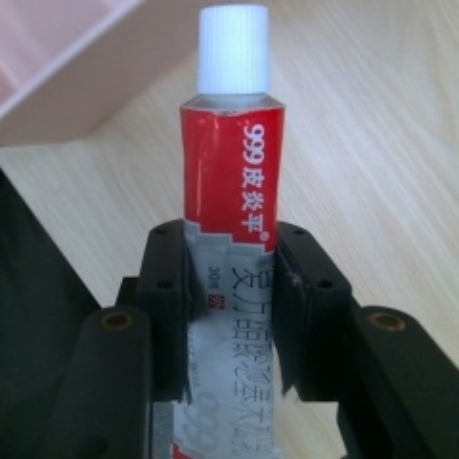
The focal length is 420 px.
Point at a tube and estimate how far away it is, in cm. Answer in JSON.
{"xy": [232, 117], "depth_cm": 8.0}
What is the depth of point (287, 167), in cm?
25.4
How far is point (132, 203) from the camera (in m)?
0.267
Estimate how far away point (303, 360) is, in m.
0.077
